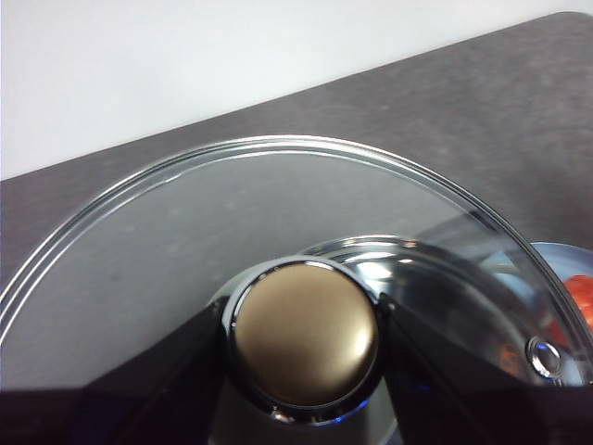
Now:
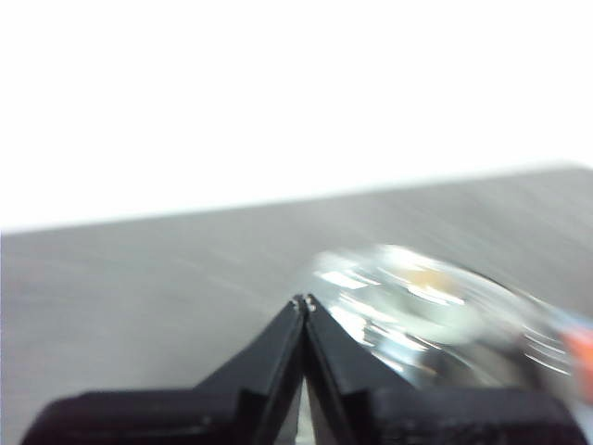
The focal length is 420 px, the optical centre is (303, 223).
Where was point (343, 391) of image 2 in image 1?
on the gripper
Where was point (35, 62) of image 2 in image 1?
out of view
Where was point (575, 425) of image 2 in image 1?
on the gripper
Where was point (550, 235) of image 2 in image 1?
[543, 141]
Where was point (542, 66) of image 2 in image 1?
out of view
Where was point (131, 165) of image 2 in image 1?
[49, 118]
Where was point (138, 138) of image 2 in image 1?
[47, 85]
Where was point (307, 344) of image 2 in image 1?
on the gripper
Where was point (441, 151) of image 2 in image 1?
[419, 39]
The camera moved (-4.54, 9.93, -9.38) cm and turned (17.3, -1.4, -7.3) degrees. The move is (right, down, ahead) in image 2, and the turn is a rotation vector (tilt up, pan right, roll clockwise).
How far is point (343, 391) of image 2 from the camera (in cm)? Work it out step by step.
In image 1: it moves with the camera, so can't triangulate
Depth ≈ 7.5 cm
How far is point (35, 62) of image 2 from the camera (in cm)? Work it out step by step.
In image 1: out of view, so can't triangulate
Depth ≈ 65.5 cm
